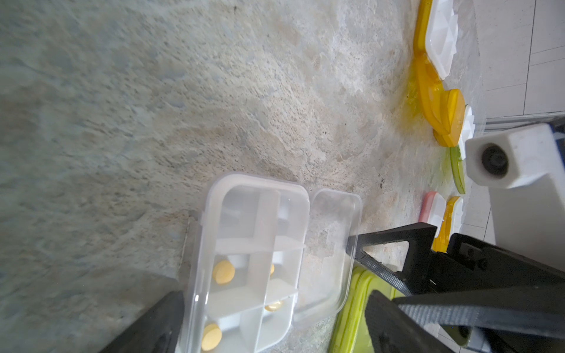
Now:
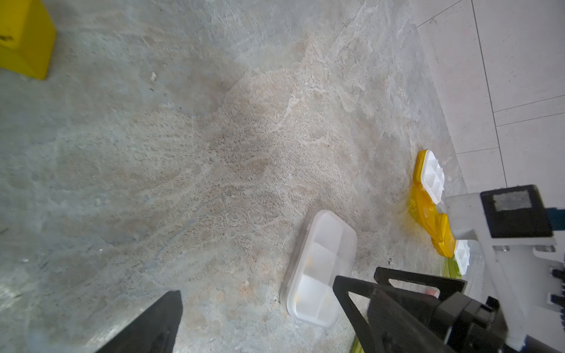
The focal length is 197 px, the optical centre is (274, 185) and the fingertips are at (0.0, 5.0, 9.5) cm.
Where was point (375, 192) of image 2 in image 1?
[354, 89]
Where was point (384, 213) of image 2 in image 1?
[371, 119]
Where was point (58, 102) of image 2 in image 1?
out of view
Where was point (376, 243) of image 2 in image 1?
[362, 168]
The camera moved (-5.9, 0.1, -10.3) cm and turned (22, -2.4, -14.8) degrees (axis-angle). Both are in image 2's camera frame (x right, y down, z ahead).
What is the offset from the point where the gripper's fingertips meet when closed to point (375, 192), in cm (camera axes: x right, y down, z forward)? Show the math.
In image 1: (354, 89)
Lens distortion: small
Without the rotation = (354, 89) rotated by (-22, 2.4, 14.8) degrees = (368, 192)
Disparity in x = 368 - 375 = -7 px, too small to triangulate
Estimated depth ~ 27.1 cm
Right of the camera = (x - centre x) * depth / focal length = (375 - 274) * 27.1 / 197 = 13.9 cm
Down from the camera = (y - centre y) * depth / focal length = (192 - 185) * 27.1 / 197 = 1.0 cm
Offset = (right, down, depth) - fingertips = (13.9, 1.0, 27.1) - (0.0, 5.0, 9.5) = (13.9, -4.0, 17.6) cm
Between the fingers? no
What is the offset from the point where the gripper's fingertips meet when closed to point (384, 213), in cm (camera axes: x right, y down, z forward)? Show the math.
In image 1: (371, 119)
Lens distortion: small, but non-square pixels can throw off triangulation
Estimated depth ~ 28.3 cm
Right of the camera ~ 15.8 cm
Down from the camera ~ 3.8 cm
Offset = (right, down, depth) - fingertips = (15.8, 3.8, 28.3) - (0.0, 5.0, 9.5) = (15.8, -1.2, 18.8) cm
Between the fingers? no
